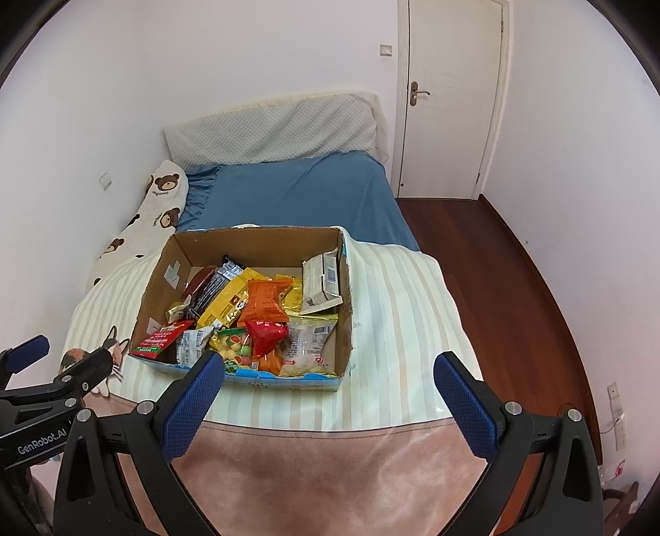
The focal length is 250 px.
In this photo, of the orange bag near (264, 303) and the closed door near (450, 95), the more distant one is the closed door.
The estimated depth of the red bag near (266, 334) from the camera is 0.402 m.
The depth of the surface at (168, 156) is 1.704 m.
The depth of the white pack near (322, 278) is 0.462 m.
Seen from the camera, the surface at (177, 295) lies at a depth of 0.490 m.
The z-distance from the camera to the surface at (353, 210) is 1.368 m.
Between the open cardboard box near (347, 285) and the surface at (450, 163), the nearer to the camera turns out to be the open cardboard box near (347, 285).
